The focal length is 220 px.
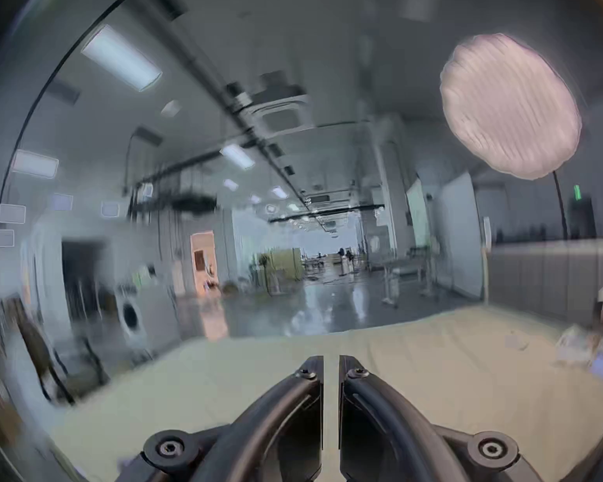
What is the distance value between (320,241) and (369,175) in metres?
3.018

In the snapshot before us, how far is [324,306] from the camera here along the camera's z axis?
399.9 centimetres

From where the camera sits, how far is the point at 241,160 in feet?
16.577

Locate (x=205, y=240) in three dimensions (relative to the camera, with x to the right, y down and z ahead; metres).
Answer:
(-3.323, -0.060, 7.292)

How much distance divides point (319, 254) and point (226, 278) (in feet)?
10.559

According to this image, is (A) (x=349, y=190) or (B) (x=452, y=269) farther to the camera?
(A) (x=349, y=190)

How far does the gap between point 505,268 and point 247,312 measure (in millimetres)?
4406

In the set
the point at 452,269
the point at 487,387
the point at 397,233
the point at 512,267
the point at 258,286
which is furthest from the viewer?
the point at 258,286

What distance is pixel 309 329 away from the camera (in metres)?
2.809

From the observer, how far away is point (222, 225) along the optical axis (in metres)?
7.303

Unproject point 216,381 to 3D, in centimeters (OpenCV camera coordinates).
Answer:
(-36.0, 54.7, 73.9)

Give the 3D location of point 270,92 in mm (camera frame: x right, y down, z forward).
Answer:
(-548, -2362, 3053)

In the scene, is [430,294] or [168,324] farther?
[430,294]

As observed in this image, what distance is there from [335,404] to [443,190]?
3.846 meters

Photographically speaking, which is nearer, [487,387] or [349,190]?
[487,387]

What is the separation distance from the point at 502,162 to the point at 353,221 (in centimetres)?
637.8

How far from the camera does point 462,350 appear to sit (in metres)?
0.645

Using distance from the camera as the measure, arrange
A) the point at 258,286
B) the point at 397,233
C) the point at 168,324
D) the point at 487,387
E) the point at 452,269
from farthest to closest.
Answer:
1. the point at 258,286
2. the point at 397,233
3. the point at 452,269
4. the point at 168,324
5. the point at 487,387

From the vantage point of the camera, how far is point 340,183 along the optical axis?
26.056 ft

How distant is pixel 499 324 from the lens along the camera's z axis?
2.388 ft

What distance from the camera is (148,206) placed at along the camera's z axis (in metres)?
6.446

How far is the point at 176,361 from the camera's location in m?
0.944

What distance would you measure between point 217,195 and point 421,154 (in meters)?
7.208
